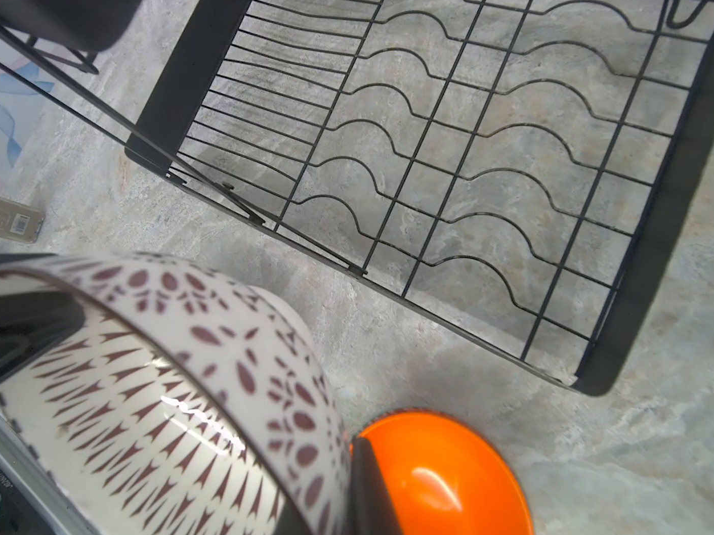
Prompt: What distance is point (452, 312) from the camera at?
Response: Point (452, 312) sits about 11.0 inches away.

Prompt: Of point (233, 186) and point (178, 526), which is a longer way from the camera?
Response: My answer is point (233, 186).

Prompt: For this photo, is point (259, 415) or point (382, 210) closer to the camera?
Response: Point (259, 415) is nearer the lens.

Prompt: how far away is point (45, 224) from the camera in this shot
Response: I'd estimate 16.2 inches.

